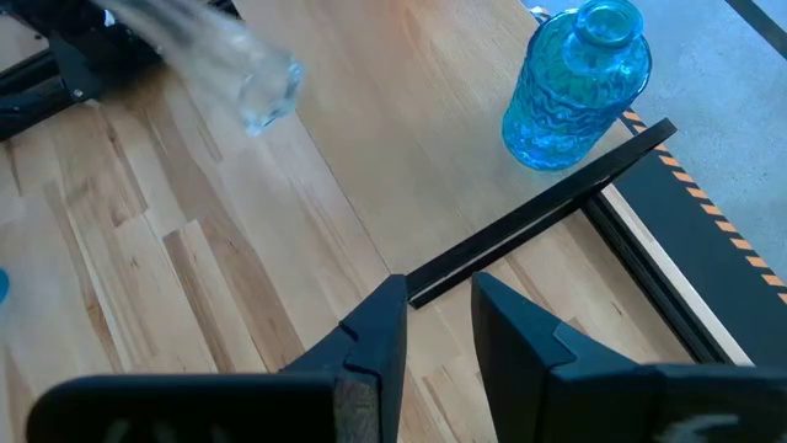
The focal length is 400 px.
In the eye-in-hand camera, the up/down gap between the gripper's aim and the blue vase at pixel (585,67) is 2 in up.
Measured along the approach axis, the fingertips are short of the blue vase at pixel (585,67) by 4 in.
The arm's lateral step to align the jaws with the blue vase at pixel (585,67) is 3 in right.
